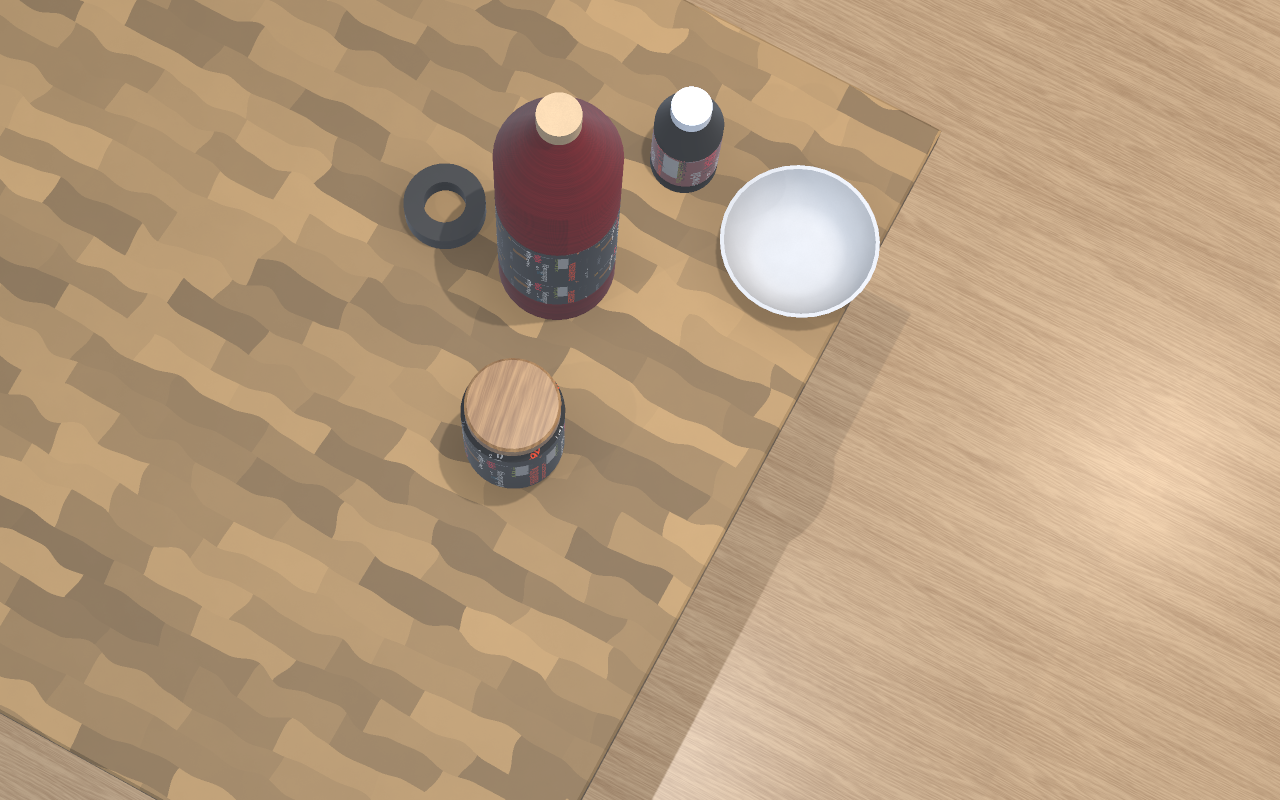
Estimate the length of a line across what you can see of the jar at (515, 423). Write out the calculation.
Real size: about 7.2 cm
Edges: (461, 423), (564, 423)
Size in the image = 564 - 461 = 103 px
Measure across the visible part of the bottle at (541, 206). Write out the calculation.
Real size: about 8.4 cm
Edges: (495, 206), (619, 206)
Size in the image = 619 - 495 = 124 px
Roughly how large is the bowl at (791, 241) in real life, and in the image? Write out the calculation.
Real size: about 11.9 cm
Edges: (720, 241), (879, 241)
Size in the image = 879 - 720 = 159 px
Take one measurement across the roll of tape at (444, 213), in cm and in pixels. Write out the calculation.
Real size: about 6.6 cm
Edges: (444, 163), (444, 248)
Size in the image = 248 - 163 = 85 px
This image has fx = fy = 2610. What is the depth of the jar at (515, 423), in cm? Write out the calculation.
Depth = focal length * real size / size in the image = 2610 * 7.2 / 103 = 182.4 cm
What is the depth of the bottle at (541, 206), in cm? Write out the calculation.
Depth = focal length * real size / size in the image = 2610 * 8.4 / 124 = 176.8 cm
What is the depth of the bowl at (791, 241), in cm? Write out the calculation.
Depth = focal length * real size / size in the image = 2610 * 11.9 / 159 = 195.3 cm
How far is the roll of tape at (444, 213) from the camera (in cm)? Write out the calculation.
Depth = focal length * real size / size in the image = 2610 * 6.6 / 85 = 202.7 cm
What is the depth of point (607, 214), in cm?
176.9
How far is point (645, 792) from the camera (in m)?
2.62
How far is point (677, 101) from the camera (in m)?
1.88
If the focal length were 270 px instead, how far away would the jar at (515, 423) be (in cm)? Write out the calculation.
Depth = focal length * real size / size in the image = 270 * 7.2 / 103 = 18.9 cm
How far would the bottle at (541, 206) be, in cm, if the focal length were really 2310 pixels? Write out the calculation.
Depth = focal length * real size / size in the image = 2310 * 8.4 / 124 = 156.5 cm
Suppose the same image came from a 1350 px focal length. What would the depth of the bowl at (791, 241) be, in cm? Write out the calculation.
Depth = focal length * real size / size in the image = 1350 * 11.9 / 159 = 101.0 cm
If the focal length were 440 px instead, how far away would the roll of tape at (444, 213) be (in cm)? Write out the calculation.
Depth = focal length * real size / size in the image = 440 * 6.6 / 85 = 34.2 cm
